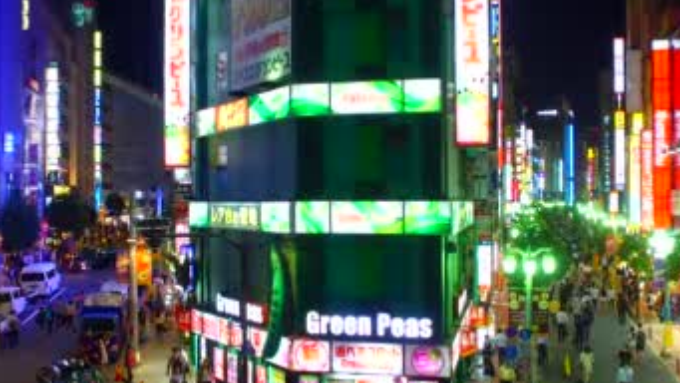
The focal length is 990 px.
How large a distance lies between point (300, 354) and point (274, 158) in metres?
6.27

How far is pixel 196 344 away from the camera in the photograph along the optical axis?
36.5 m

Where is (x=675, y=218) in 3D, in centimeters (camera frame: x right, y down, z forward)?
(2047, 165, 6038)

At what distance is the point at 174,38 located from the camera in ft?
115

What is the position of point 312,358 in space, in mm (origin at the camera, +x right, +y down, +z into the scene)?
(-747, 4449, 26321)

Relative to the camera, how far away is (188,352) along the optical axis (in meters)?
43.5

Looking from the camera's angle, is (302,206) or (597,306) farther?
(597,306)

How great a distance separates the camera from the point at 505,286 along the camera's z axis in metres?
63.5

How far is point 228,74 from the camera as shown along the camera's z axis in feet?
107

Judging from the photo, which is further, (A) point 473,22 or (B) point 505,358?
(B) point 505,358

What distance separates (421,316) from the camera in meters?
26.6

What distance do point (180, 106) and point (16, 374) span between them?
1265cm

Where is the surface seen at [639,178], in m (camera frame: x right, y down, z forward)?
(19.46, -0.84, 64.36)

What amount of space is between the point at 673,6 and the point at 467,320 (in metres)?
50.2

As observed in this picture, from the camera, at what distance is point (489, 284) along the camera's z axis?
41.9m

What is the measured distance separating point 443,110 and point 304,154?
13.2ft

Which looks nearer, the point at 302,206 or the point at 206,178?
the point at 302,206

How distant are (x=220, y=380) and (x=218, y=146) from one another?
8035 millimetres

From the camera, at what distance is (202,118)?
1394 inches

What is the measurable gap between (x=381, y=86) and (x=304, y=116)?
7.66 ft

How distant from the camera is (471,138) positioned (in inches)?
1044

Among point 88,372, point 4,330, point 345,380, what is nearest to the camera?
point 345,380

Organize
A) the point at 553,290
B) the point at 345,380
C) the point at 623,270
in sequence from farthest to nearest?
the point at 623,270, the point at 553,290, the point at 345,380
